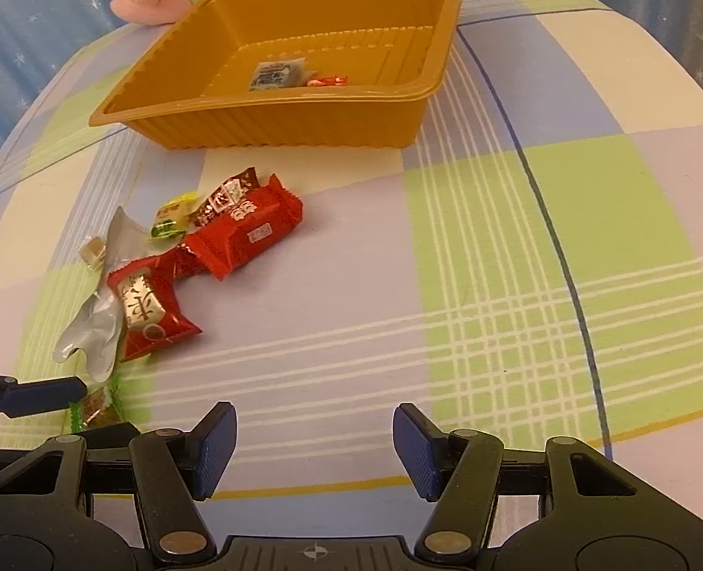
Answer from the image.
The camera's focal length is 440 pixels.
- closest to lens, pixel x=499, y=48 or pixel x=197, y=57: pixel x=499, y=48
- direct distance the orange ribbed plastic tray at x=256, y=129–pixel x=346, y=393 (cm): 19.0
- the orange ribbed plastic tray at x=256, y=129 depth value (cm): 29.1
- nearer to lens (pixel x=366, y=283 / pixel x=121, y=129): pixel x=366, y=283
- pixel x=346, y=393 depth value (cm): 20.0
